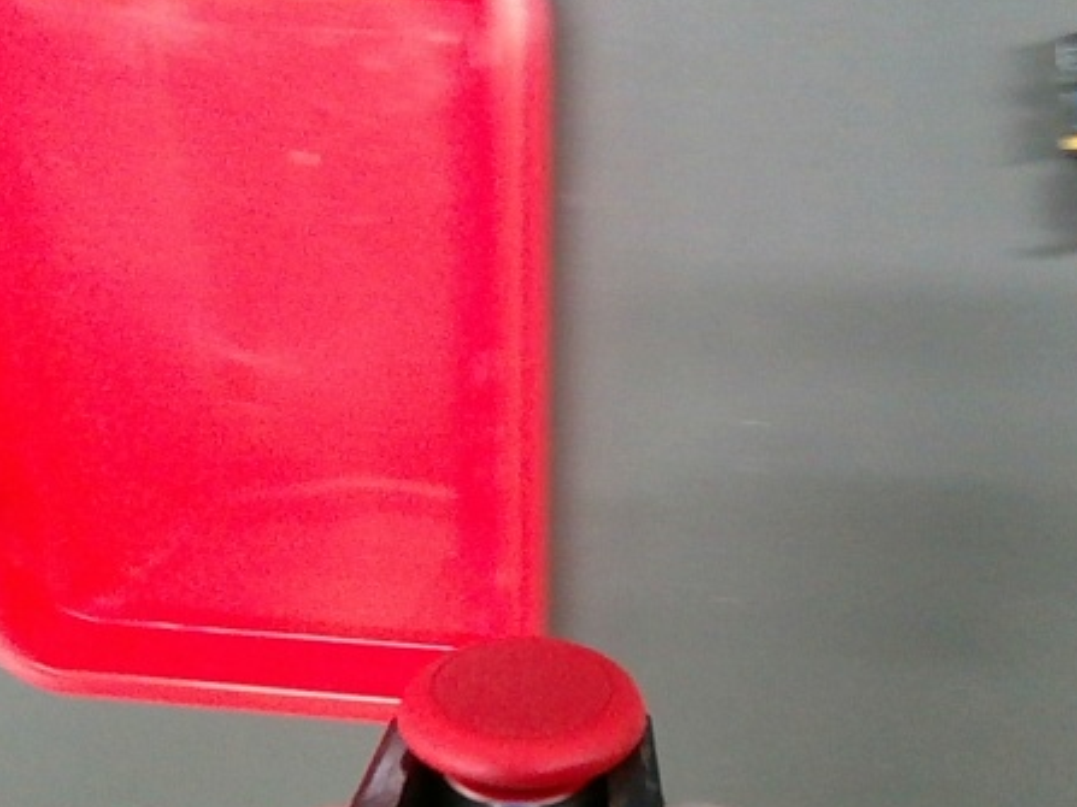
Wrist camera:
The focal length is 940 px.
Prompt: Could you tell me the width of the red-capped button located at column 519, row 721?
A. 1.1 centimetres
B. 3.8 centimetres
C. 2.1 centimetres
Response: B

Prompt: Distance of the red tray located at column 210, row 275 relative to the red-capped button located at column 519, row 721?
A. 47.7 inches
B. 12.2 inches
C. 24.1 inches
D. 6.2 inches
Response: B

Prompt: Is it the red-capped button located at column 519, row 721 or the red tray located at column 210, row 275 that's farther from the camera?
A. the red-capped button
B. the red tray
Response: B

